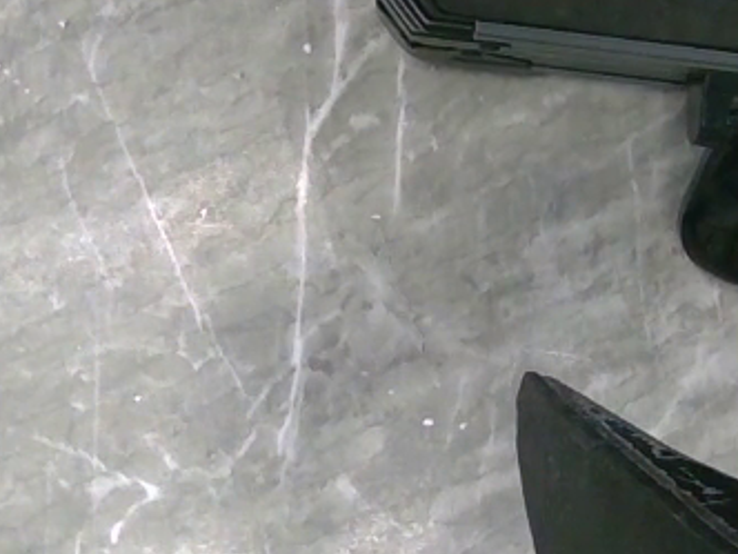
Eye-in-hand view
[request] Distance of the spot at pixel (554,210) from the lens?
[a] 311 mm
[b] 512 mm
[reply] a
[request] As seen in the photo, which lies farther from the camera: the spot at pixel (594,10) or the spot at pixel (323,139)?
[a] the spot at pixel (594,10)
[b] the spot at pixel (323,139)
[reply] b
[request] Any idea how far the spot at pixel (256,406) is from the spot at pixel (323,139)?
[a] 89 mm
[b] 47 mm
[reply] a
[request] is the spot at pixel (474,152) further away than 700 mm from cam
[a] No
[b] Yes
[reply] a
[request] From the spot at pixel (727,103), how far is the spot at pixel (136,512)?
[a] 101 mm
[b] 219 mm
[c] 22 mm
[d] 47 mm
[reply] b
